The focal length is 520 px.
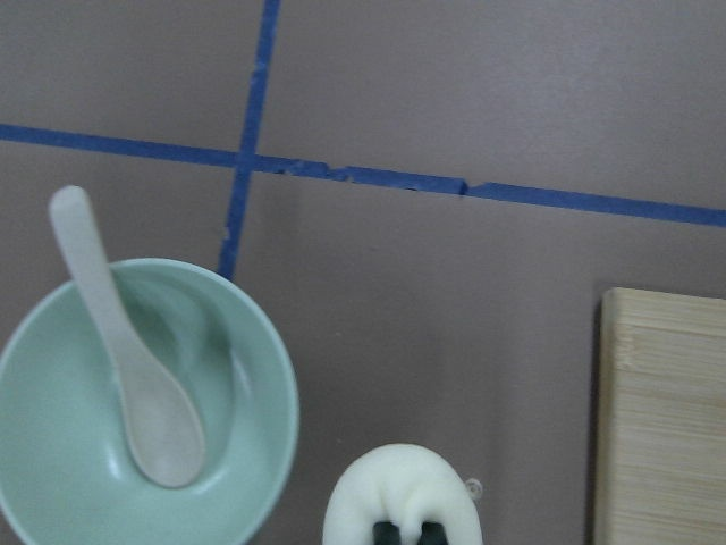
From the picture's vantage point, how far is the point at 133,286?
0.248m

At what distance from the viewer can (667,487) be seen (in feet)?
0.819

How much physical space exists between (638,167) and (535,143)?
59mm

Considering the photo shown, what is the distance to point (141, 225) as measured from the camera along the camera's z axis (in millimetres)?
301

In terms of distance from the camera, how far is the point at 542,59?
31.4 centimetres

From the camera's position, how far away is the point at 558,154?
301 millimetres

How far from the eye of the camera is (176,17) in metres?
0.328

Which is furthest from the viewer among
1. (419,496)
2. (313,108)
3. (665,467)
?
(313,108)

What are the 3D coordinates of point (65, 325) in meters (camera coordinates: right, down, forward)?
(-0.141, 0.026, 0.248)

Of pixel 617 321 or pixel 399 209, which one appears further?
pixel 399 209

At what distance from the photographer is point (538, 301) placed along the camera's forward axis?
28.5 centimetres

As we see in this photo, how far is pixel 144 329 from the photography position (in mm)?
265

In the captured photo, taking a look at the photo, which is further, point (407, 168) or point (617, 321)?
point (407, 168)

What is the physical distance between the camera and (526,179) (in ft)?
0.982

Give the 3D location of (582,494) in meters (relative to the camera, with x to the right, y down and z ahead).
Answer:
(0.110, 0.113, 0.265)

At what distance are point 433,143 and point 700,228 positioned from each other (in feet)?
0.509

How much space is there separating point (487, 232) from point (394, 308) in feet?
0.222

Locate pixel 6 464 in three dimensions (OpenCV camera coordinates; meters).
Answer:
(-0.159, 0.086, 0.232)

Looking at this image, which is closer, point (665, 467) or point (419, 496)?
point (419, 496)

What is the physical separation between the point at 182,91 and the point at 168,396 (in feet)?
0.592

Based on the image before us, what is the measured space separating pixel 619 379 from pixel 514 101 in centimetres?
16.6

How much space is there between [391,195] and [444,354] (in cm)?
9.4

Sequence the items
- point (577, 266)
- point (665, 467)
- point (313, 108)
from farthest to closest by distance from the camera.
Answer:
point (313, 108) → point (577, 266) → point (665, 467)
